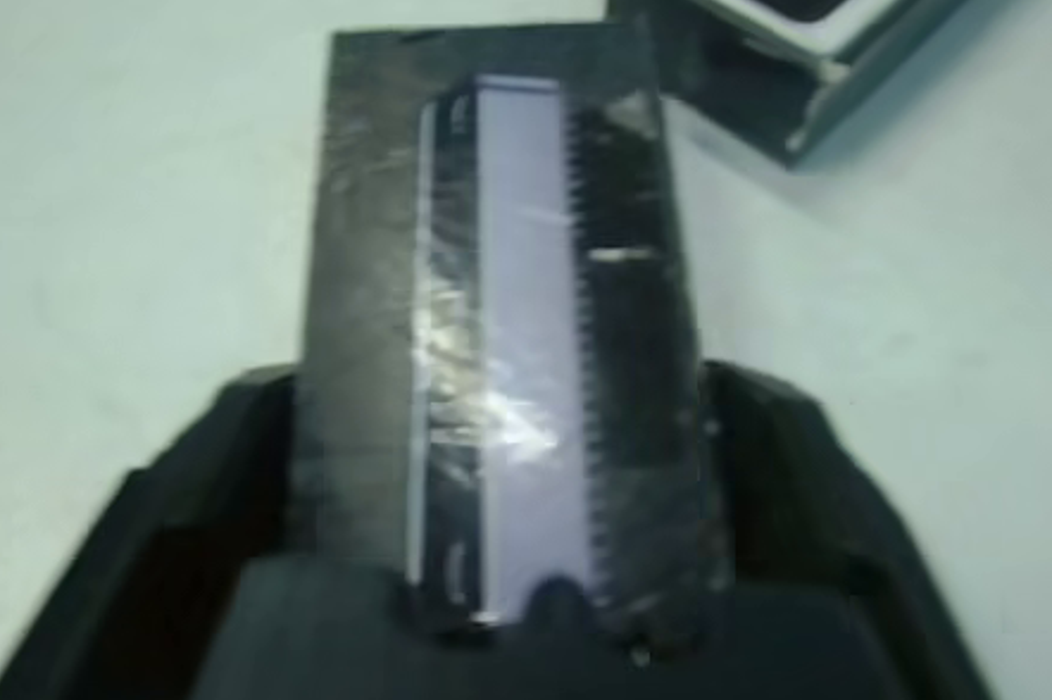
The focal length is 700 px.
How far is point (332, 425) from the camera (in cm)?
8.9
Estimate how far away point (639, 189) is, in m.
0.100
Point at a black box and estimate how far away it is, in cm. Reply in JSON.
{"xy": [501, 413], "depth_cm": 8.8}
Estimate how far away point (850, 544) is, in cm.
7.3
